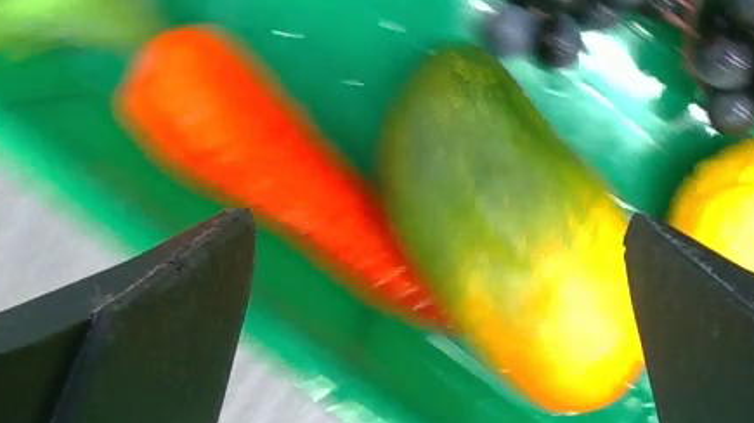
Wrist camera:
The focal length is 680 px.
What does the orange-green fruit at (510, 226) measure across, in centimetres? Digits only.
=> 5.9
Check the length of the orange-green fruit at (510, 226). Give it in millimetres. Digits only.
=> 116
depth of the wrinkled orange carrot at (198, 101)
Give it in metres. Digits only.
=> 0.201
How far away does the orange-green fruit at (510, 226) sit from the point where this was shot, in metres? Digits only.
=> 0.195
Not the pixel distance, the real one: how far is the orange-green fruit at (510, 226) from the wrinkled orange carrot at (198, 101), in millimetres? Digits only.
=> 99
